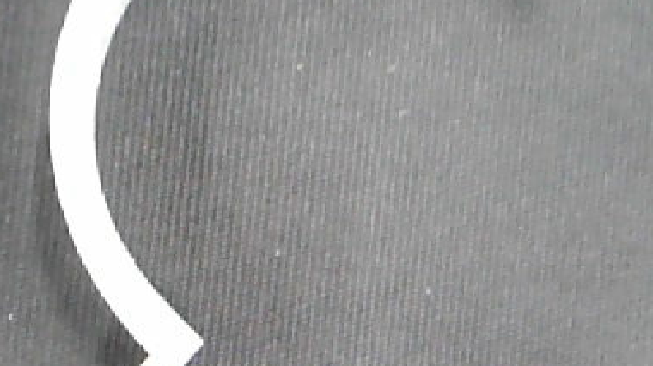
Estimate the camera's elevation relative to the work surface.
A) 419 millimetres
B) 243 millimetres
B) 243 millimetres
